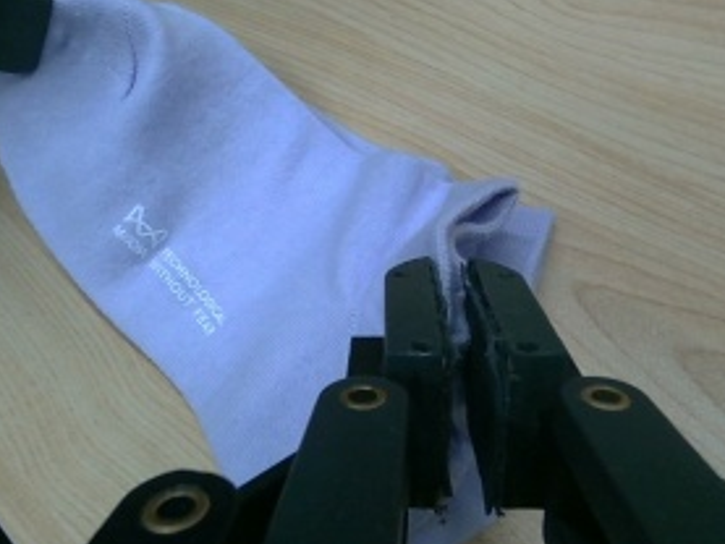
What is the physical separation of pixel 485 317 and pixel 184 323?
0.091 m

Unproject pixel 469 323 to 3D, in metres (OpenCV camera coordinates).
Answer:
(0.017, 0.008, 0.090)

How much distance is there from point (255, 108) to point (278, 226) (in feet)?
0.123

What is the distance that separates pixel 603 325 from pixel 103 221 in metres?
0.135

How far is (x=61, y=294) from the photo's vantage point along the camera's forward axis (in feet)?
0.567

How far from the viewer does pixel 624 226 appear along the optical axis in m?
0.147

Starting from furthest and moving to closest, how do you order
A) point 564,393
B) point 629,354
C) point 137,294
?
1. point 137,294
2. point 629,354
3. point 564,393

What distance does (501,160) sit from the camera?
0.538 ft

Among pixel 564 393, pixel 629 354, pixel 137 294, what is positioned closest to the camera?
pixel 564 393

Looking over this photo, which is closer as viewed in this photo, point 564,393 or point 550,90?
point 564,393

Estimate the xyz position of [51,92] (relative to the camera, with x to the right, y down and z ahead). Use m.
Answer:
(-0.085, -0.049, 0.160)

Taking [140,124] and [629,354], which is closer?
[629,354]

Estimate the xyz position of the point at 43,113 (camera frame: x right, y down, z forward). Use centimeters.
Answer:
(-8.7, -4.4, 16.1)

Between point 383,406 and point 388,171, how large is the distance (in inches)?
3.48

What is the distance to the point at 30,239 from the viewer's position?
0.185 meters

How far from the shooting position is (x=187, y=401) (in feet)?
0.471

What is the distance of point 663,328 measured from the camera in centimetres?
13.2

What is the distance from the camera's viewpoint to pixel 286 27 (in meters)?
0.210

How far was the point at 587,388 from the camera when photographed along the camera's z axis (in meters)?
0.069

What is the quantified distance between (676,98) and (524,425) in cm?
13.6

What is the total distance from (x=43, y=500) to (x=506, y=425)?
0.125 metres

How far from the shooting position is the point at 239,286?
149 millimetres
